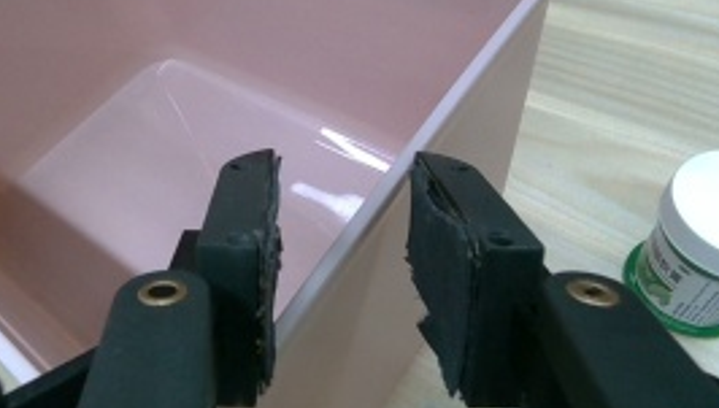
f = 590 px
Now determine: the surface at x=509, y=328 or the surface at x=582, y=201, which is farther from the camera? surface at x=582, y=201
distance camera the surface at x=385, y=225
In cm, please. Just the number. 9.6
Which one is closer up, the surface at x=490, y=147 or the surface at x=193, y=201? surface at x=490, y=147
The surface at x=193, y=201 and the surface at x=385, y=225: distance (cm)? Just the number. 18.3
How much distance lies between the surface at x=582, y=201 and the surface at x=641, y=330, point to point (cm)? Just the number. 19.6
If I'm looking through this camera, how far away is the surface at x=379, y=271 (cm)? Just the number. 10.9
